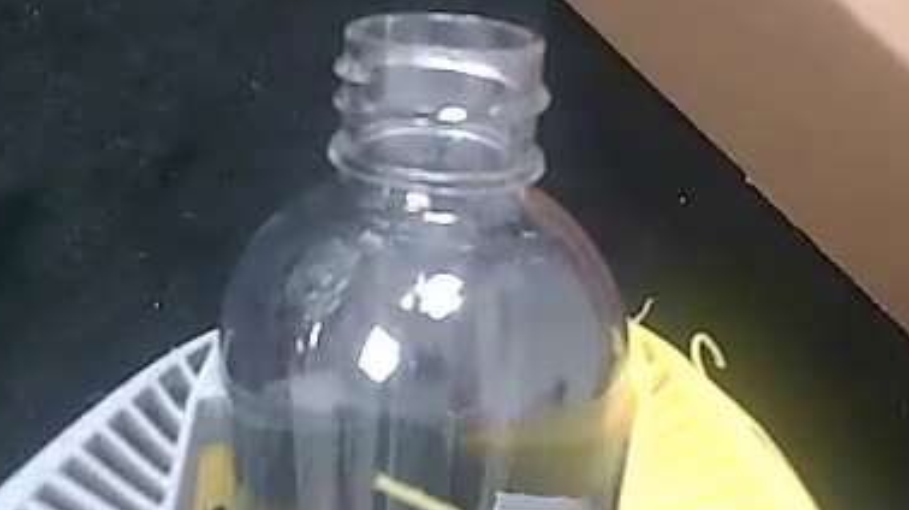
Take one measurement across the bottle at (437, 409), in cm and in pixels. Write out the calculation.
Physical size ≈ 4.0 cm
Endpoints: (230, 407), (627, 412)
Size in pixels = √((627 - 230)² + (412 - 407)²) = 397 px
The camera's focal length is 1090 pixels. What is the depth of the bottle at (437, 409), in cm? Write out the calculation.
Depth = focal length · physical size / size in pixels = 1090 · 4.0 / 397 = 11.0 cm
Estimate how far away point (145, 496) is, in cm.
10.2
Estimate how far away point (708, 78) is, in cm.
20.2
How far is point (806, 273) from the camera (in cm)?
21.4
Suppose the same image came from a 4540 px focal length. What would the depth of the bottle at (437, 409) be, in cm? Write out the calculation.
Depth = focal length · physical size / size in pixels = 4540 · 4.0 / 397 = 45.7 cm
